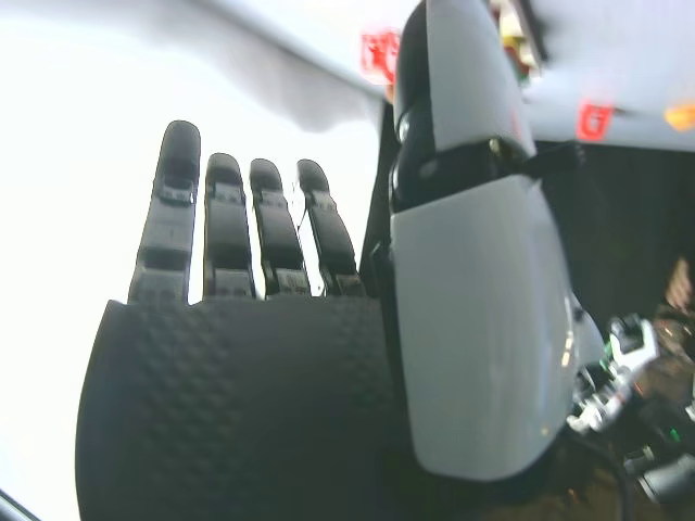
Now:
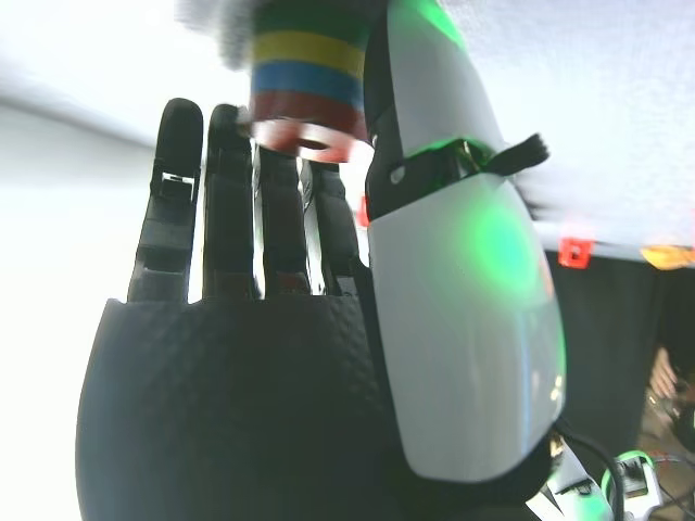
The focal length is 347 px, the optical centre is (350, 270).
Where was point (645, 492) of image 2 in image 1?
[642, 345]
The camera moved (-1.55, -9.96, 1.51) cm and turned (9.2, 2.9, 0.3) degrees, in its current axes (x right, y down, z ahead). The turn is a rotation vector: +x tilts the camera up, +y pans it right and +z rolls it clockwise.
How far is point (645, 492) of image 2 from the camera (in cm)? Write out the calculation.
Match in image 1: (642, 345)
Lens distortion: too large to triangulate
Depth ≈ 35.8 cm
